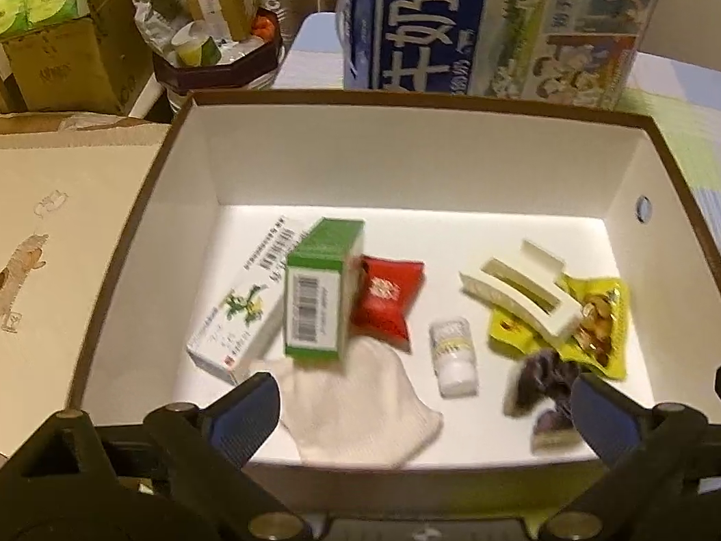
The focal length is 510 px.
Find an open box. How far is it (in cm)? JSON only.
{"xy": [412, 106], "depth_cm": 33.7}
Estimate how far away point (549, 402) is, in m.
0.322
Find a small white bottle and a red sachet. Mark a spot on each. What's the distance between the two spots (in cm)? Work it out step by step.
Small white bottle: at (454, 357), depth: about 31.7 cm
Red sachet: at (386, 298), depth: about 33.9 cm
Gap in the image plane: about 5.7 cm
Depth gap = 33.9 - 31.7 = 2.2 cm
Distance = sqrt(gap in the image plane^2 + depth gap^2) = sqrt(5.7^2 + 2.2^2) = 6.1 cm
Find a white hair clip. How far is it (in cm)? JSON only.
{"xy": [525, 294], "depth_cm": 35.0}
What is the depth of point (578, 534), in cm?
5.7
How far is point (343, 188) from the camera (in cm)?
39.7
